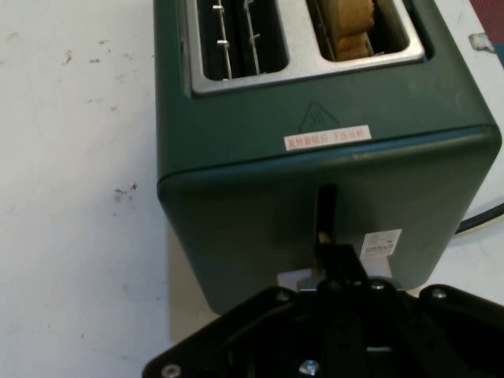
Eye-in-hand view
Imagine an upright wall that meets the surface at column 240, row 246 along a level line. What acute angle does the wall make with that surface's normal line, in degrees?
88 deg
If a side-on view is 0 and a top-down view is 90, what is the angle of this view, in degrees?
58 deg
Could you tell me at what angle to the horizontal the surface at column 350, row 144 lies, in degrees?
10 deg
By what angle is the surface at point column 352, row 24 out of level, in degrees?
74 deg
